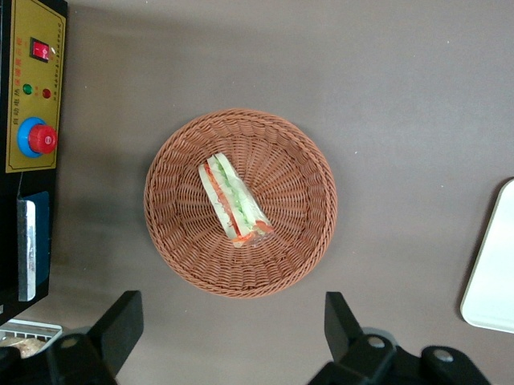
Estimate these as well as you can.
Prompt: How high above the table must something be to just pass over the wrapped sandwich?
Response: 101 mm

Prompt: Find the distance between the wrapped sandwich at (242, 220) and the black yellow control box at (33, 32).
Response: 377 mm

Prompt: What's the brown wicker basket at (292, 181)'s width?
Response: 294 mm

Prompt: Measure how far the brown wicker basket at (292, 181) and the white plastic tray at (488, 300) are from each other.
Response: 397 mm

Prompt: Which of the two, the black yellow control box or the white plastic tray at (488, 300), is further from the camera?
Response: the white plastic tray

